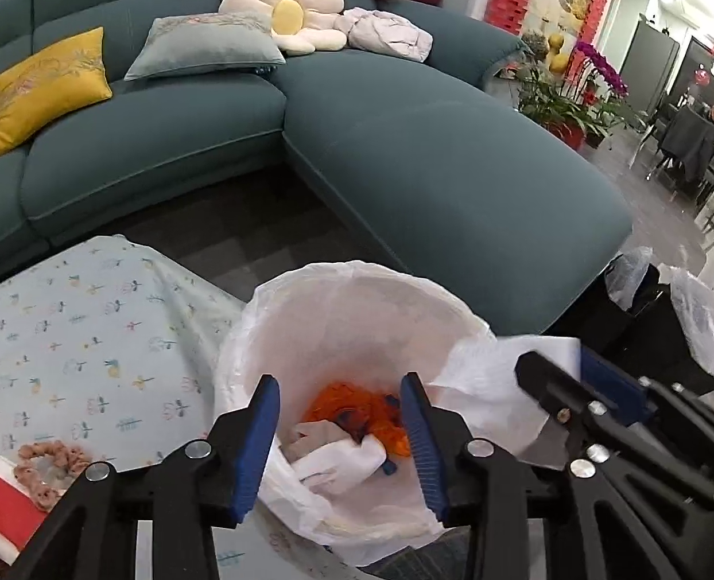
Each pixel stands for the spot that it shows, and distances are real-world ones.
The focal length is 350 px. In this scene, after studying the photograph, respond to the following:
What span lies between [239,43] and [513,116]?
0.778 meters

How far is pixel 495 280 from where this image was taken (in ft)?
1.652

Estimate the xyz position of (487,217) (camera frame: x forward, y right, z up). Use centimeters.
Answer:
(54.9, 21.7, 12.0)

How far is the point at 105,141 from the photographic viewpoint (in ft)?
1.917

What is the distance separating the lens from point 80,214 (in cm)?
60.5

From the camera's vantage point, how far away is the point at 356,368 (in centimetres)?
46.0

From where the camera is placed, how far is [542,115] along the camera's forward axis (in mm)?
1340

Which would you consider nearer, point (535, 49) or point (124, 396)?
point (124, 396)

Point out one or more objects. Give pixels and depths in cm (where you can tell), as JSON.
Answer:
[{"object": "white-lined trash bin", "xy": [280, 296], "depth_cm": 30.4}, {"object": "white wrapper", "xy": [337, 462]}, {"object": "teal sectional sofa", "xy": [395, 147], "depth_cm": 63.3}, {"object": "floral tablecloth", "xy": [50, 330], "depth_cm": 26.5}, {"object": "pink scrunchie", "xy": [50, 462]}]

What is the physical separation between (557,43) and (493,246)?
2197 mm

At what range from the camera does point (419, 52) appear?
1.117 m

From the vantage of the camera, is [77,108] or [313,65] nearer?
[77,108]

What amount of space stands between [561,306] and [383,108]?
56.2 centimetres

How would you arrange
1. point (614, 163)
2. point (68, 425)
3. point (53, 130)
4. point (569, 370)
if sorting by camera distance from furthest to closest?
point (614, 163), point (53, 130), point (68, 425), point (569, 370)

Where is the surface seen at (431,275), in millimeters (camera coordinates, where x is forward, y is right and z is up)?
(553, 118, 24)

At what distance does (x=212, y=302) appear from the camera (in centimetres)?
45.8

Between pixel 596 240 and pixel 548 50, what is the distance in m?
1.872

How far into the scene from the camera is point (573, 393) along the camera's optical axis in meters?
0.116
